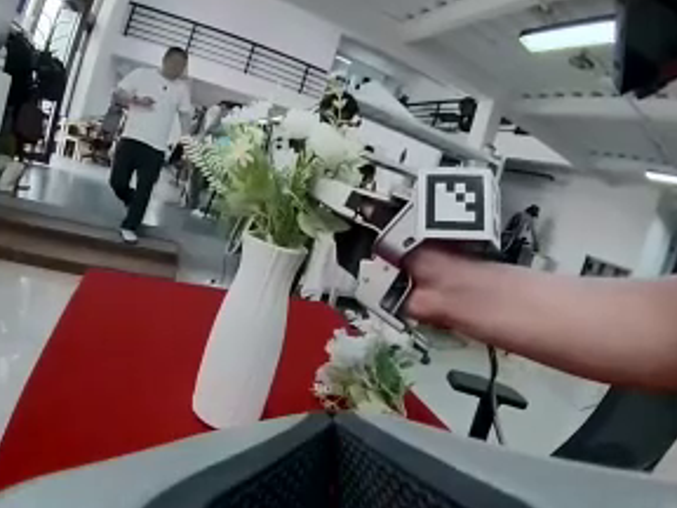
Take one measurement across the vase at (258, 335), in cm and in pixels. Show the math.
Actual size ≈ 8.0 cm
Edges: (216, 324), (283, 343)
Apparent size = √((283 - 216)² + (343 - 324)²) = 70 px
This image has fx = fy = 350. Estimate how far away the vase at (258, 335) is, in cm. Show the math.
Distance from the camera = focal length · actual size / apparent size = 350 · 8.0 / 70 = 40.0 cm
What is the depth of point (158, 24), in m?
6.837
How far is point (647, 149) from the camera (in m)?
3.780
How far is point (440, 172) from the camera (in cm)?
30.1
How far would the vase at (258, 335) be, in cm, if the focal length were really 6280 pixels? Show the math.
Distance from the camera = focal length · actual size / apparent size = 6280 · 8.0 / 70 = 717.7 cm
